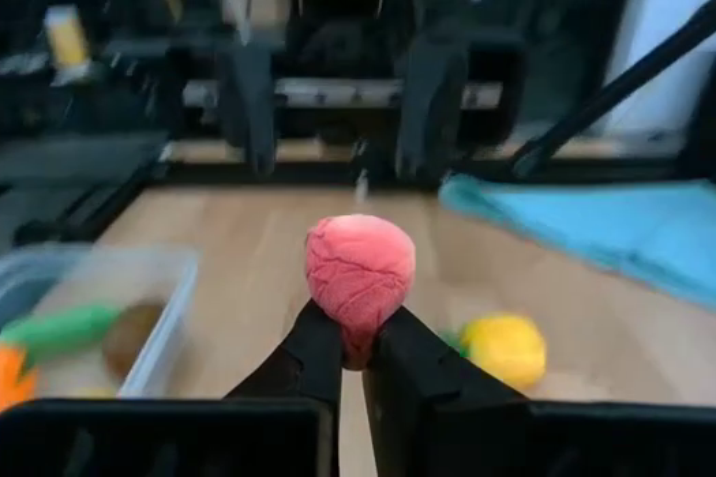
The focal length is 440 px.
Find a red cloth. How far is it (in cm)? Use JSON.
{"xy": [359, 270], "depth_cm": 8.9}
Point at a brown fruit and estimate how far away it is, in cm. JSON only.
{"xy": [130, 333], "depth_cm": 30.8}
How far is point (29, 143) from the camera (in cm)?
341.8
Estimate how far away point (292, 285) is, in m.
0.419
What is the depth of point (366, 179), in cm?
57.7
